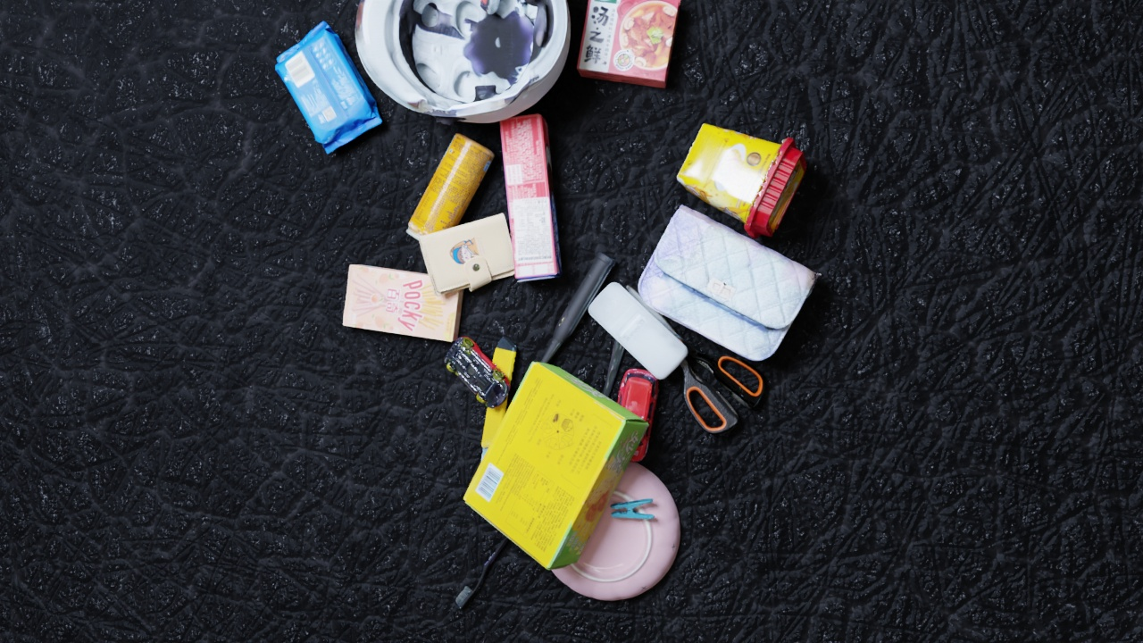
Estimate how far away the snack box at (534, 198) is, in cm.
105.3
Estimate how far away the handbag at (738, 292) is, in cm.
100.9
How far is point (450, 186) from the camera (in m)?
1.040
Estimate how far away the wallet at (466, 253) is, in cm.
106.0
